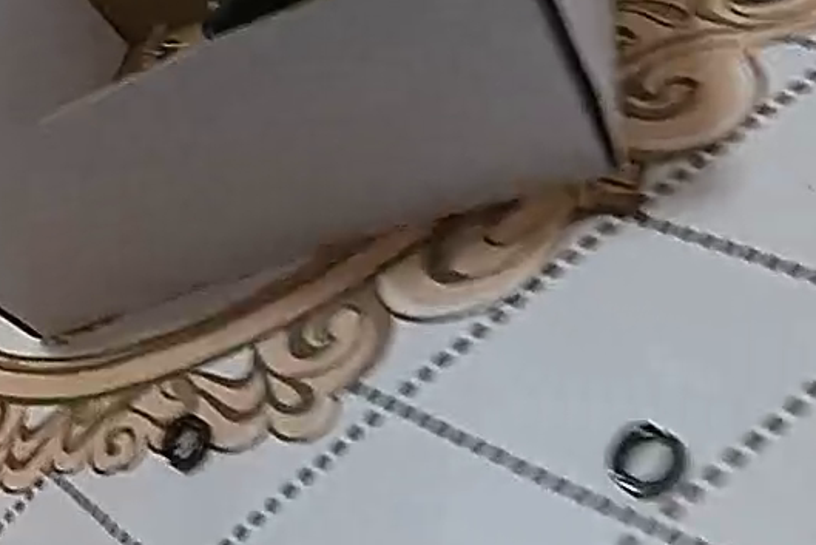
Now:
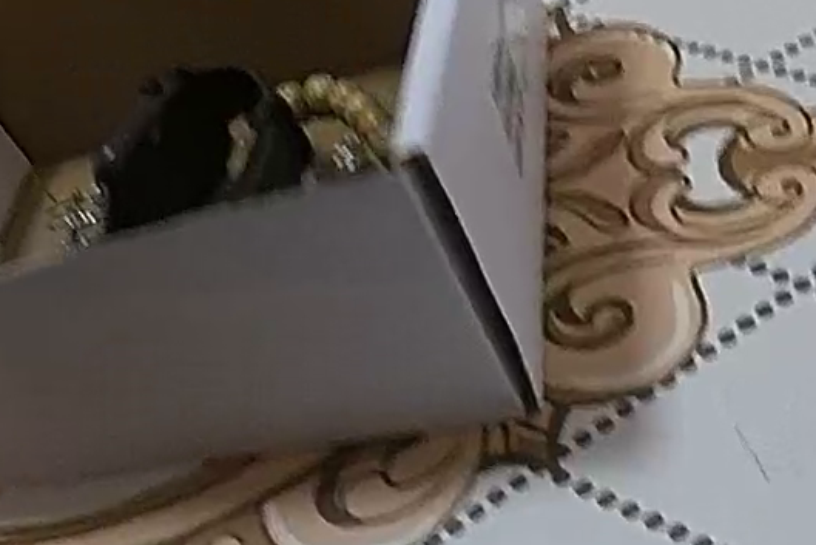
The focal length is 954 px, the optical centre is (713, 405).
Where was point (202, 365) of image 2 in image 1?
[324, 143]
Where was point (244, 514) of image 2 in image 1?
[360, 288]
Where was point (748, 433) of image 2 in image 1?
[807, 172]
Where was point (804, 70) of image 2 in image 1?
out of view
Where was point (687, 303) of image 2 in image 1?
[746, 75]
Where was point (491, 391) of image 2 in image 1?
[578, 155]
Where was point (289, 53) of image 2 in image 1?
out of view
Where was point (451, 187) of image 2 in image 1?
out of view
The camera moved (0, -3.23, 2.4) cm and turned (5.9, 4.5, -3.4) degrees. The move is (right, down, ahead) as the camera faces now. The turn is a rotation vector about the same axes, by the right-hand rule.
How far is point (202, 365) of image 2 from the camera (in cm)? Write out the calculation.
Same point in image 1: (324, 143)
Lens distortion: too large to triangulate
Depth ≈ 14.9 cm
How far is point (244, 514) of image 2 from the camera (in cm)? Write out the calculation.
Same point in image 1: (360, 288)
Lens distortion: too large to triangulate
Depth ≈ 17.4 cm
